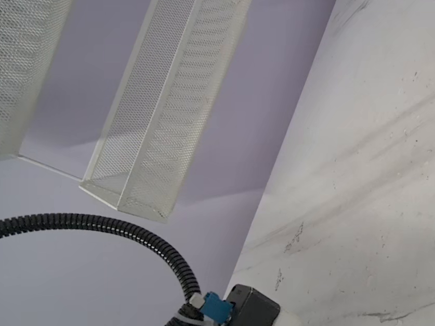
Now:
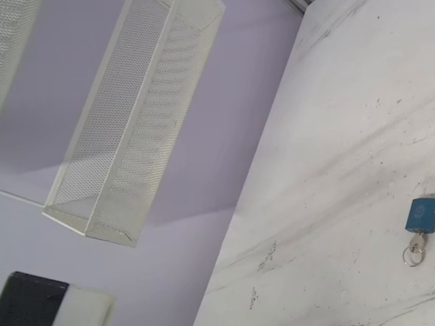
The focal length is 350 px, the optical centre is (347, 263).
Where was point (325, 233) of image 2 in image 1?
[354, 215]
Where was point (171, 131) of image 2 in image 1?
[203, 107]
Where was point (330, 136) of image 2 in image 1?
[363, 113]
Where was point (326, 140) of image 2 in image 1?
[359, 117]
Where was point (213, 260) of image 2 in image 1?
[242, 240]
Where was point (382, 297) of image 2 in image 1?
[411, 284]
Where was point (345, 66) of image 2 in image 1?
[381, 38]
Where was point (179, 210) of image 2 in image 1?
[210, 189]
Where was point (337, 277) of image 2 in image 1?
[364, 261]
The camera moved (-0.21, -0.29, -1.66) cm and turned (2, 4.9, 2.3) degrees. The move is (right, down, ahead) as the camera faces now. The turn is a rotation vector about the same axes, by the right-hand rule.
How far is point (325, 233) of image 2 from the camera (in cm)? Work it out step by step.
Same point in image 1: (354, 215)
Lens distortion: small
With the camera's turn undone = (354, 215) rotated by (-2, -4.9, -2.3) degrees = (322, 228)
Shift in y = 228 - 233 = -5 px, too small to triangulate
Depth ≈ 38.1 cm
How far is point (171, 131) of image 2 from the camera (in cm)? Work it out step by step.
Same point in image 1: (203, 107)
Lens distortion: small, but non-square pixels can throw off triangulation
Depth ≈ 44.9 cm
